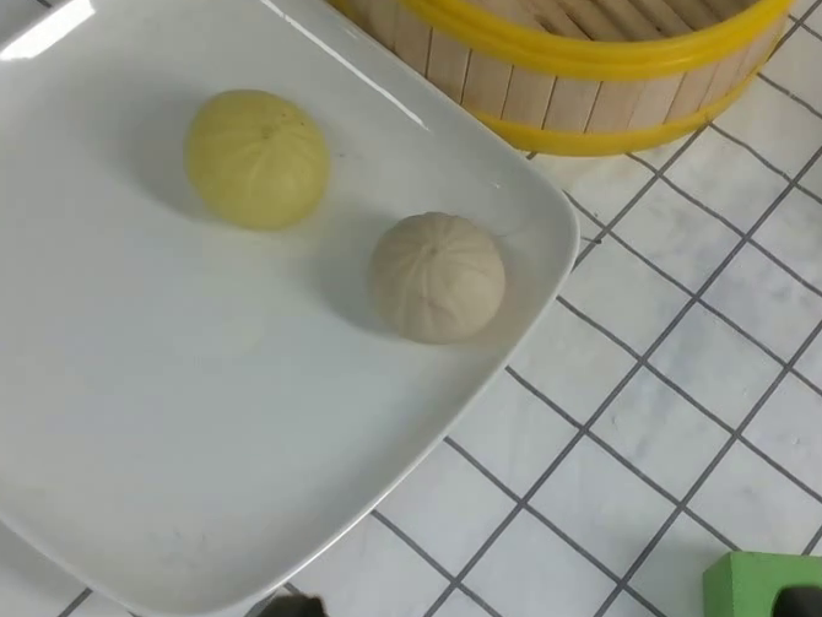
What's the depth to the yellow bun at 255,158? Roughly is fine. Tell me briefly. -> 0.42 metres or so.
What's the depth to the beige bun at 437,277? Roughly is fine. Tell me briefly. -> 0.41 metres or so.
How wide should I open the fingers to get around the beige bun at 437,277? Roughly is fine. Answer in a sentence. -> It's about 0.05 metres across.
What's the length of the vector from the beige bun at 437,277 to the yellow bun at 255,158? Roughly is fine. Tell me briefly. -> Around 0.08 metres, point to point.
